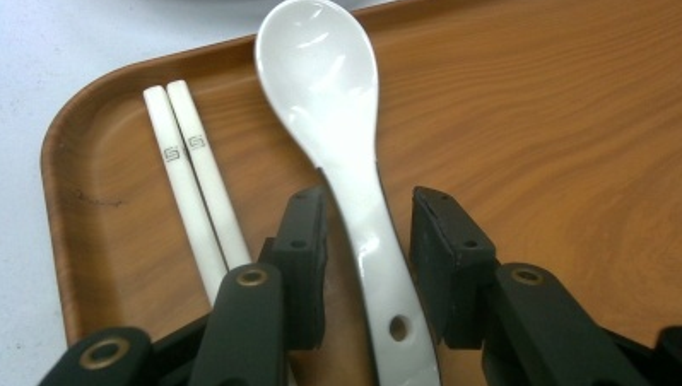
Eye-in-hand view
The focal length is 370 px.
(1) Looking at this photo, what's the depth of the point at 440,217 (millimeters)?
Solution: approx. 83 millimeters
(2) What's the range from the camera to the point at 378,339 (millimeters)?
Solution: approx. 81 millimeters
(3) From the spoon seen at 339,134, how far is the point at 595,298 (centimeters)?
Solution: approx. 9 centimeters
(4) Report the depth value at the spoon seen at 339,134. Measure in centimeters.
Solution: approx. 11 centimeters
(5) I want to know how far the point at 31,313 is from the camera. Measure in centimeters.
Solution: approx. 10 centimeters
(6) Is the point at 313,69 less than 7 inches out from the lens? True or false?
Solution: true
